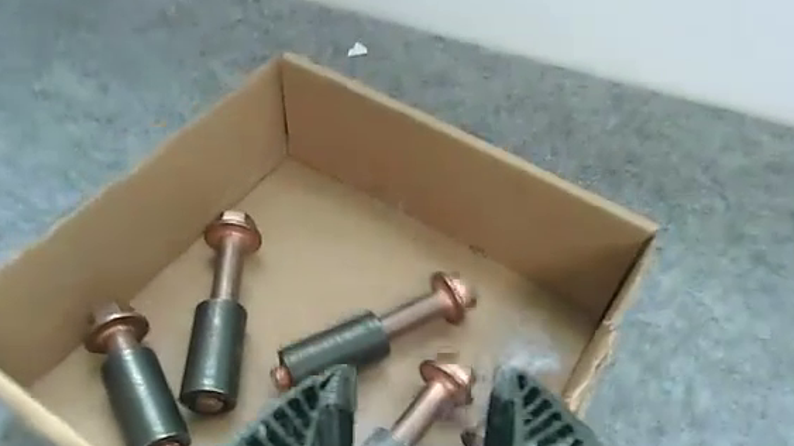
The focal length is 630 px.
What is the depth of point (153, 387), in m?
0.20
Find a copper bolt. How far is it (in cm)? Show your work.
Location: (450, 381)
Opposite edges: (421, 438), (454, 364)
Size in pixels = √((454 - 421)² + (438 - 364)²) = 81 px
Actual size ≈ 2.6 cm
Distance from the camera = focal length · actual size / size in pixels = 630 · 2.6 / 81 = 20.2 cm
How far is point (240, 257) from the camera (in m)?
0.24
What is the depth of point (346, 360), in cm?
21.4
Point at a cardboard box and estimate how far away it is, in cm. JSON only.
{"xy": [368, 195], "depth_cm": 27.4}
